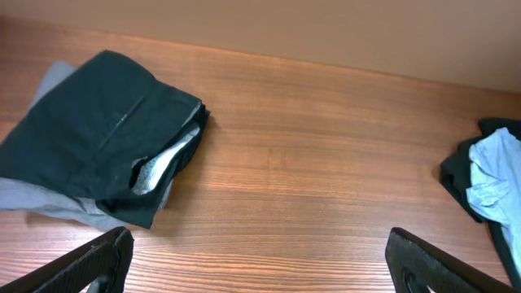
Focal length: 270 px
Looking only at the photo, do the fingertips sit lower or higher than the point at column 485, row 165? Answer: lower
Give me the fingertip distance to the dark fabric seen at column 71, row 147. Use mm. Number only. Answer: 427
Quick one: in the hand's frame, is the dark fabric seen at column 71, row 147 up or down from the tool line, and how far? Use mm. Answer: down 106
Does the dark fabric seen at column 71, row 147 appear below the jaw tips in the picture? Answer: no
